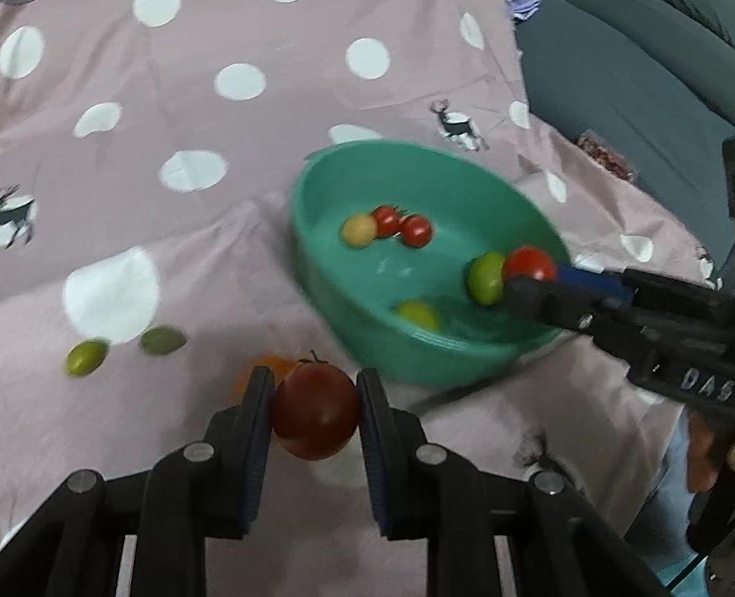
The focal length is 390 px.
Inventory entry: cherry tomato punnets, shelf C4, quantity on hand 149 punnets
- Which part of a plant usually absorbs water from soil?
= The roots
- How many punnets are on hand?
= There are 149 punnets on hand.
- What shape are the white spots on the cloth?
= Round dots
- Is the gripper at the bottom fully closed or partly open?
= Partly open, around a tomato
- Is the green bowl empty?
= No, it has several small fruits or vegetables in it.
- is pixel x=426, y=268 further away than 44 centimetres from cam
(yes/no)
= no
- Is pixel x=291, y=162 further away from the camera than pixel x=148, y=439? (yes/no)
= yes
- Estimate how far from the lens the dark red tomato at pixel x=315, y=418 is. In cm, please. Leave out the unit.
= 10.3
